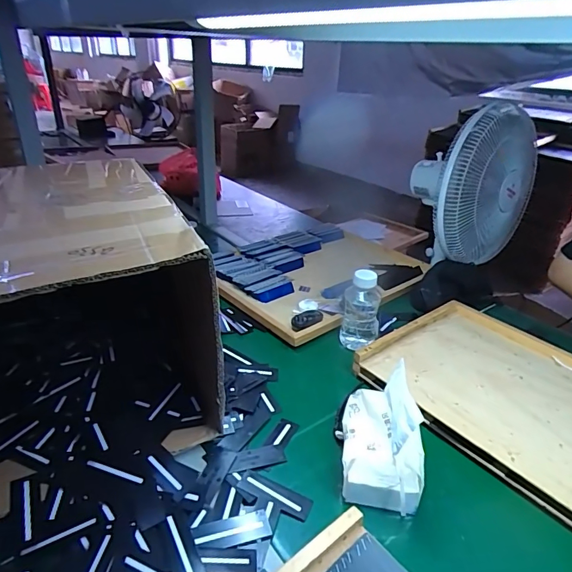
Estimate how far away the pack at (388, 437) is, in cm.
55.8
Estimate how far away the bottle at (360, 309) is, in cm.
79.9
